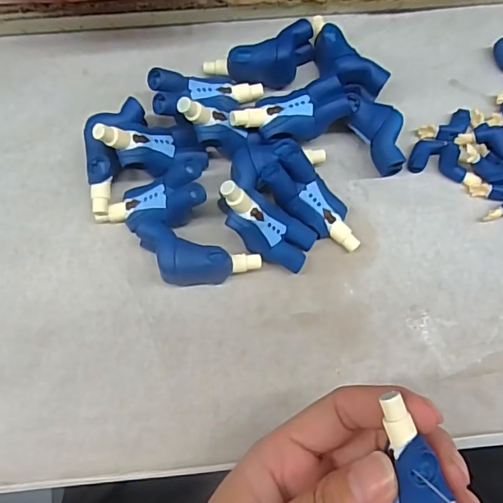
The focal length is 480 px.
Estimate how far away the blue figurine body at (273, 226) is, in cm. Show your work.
Opposite edges: (220, 198), (305, 258)
Actual span ~ 4.8 cm
Apparent span = sqrt((305 - 220)**2 + (258 - 198)**2) = 104 px
Distance from the camera = focal length * actual span / apparent span = 480 * 4.8 / 104 = 22.2 cm
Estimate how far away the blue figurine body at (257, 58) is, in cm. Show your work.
Opposite edges: (204, 72), (312, 27)
Actual span ~ 6.0 cm
Apparent span = sqrt((312 - 204)**2 + (72 - 27)**2) = 117 px
Distance from the camera = focal length * actual span / apparent span = 480 * 6.0 / 117 = 24.6 cm
